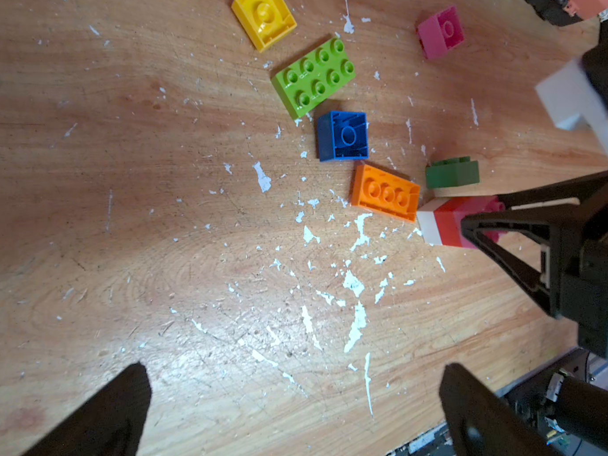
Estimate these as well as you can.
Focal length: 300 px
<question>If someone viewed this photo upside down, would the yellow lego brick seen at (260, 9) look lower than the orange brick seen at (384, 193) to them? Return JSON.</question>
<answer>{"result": "yes"}</answer>
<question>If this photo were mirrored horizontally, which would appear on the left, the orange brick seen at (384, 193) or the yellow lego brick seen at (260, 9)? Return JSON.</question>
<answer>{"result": "the orange brick"}</answer>
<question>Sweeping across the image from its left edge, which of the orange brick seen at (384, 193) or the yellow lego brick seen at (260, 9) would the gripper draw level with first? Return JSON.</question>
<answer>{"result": "the yellow lego brick"}</answer>
